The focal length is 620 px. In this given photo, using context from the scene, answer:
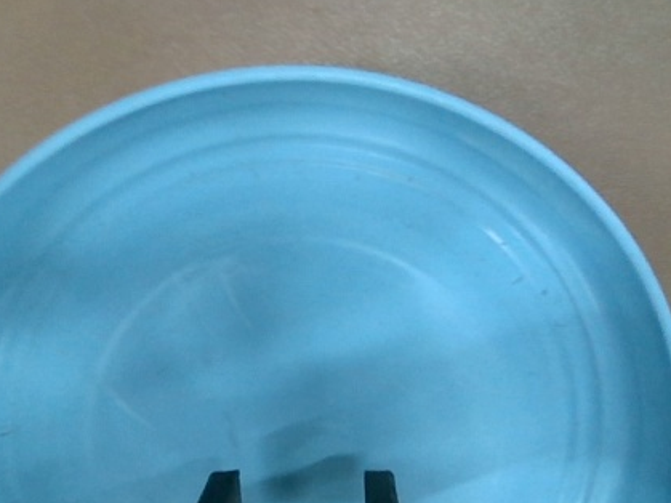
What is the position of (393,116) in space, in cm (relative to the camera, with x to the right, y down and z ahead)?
(1.3, -3.1, 14.2)

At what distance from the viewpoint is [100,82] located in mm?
157

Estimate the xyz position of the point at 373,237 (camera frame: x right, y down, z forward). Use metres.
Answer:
(0.010, -0.003, 0.161)

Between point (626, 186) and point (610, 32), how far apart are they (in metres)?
0.040

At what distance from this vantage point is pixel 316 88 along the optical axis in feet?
0.446

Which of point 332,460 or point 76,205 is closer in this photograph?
point 76,205

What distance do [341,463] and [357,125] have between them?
9.2 centimetres

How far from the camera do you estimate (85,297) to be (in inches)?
6.25

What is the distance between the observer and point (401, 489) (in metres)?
0.172

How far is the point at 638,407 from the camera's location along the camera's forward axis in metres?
0.158

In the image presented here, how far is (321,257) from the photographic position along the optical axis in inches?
6.36

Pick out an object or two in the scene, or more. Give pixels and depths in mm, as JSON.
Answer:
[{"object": "blue plate", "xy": [4, 293], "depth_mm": 150}]

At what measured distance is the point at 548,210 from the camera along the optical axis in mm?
148

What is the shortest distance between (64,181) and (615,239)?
0.418ft

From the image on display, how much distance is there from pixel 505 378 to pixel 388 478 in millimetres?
43

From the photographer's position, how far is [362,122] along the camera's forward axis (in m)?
0.145
